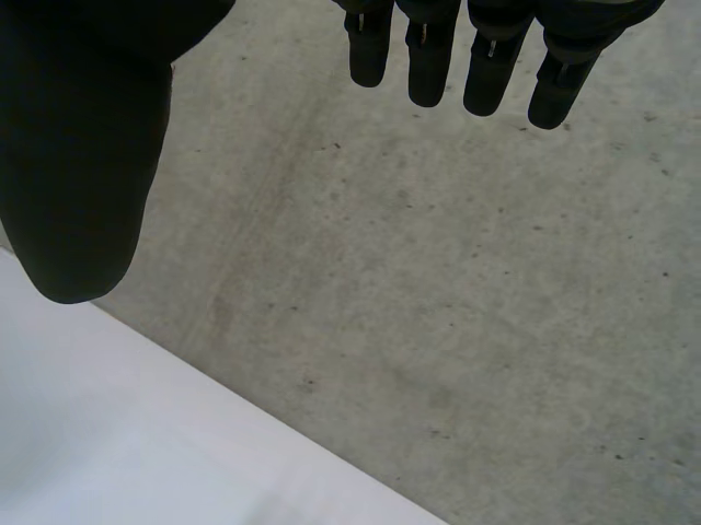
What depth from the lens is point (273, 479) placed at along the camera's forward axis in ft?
1.711

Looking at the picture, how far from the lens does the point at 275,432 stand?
634mm

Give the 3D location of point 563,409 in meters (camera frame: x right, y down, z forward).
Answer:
(0.308, 0.214, 0.609)

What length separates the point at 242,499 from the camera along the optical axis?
0.460 metres

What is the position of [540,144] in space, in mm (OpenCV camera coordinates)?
(280, -165, 622)

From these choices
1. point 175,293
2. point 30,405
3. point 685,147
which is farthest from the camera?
point 175,293

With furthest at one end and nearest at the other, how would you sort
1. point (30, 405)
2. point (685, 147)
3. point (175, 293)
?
point (175, 293)
point (685, 147)
point (30, 405)

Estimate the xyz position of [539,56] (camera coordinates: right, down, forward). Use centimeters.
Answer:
(28.1, -29.6, 62.4)

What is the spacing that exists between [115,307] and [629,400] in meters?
0.810

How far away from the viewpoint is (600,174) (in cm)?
60.7

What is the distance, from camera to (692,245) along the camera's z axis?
58.4cm

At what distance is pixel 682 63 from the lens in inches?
23.28

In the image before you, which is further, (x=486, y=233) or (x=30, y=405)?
(x=486, y=233)

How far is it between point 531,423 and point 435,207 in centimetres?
34.3

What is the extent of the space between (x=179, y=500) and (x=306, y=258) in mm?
367

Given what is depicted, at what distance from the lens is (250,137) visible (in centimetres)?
70.0

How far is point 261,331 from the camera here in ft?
2.263

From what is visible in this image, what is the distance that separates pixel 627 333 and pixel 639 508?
241 mm

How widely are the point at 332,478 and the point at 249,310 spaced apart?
0.279 meters

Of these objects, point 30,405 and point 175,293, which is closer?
point 30,405

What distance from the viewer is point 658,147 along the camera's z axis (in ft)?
1.950

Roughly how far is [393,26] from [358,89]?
0.110m

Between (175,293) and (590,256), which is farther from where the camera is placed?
(175,293)
